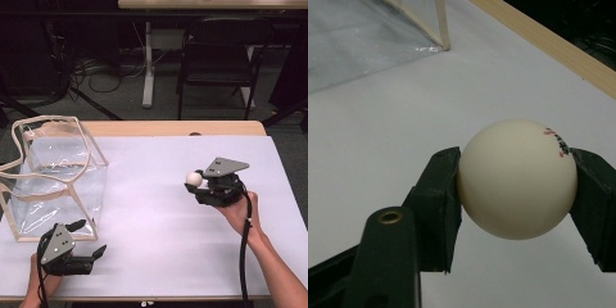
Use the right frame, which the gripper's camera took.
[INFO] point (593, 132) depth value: 29cm
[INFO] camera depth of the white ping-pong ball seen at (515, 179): 8cm
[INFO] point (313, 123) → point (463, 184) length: 23cm
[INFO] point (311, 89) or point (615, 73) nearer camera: Point (311, 89)
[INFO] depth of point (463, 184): 9cm
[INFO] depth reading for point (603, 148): 27cm
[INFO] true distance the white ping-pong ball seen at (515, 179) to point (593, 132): 25cm
